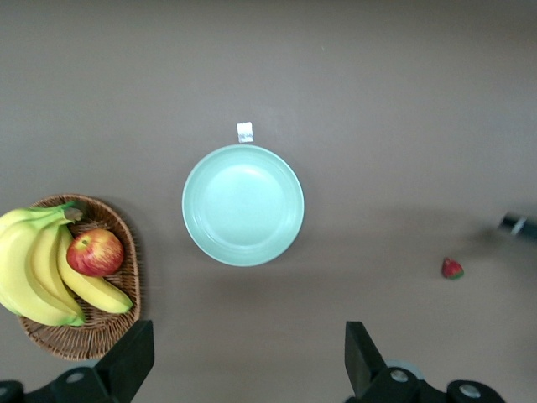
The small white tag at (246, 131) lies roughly 410 mm from the fingertips.
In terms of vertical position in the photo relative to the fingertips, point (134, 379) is further down.
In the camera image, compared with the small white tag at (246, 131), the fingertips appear lower.
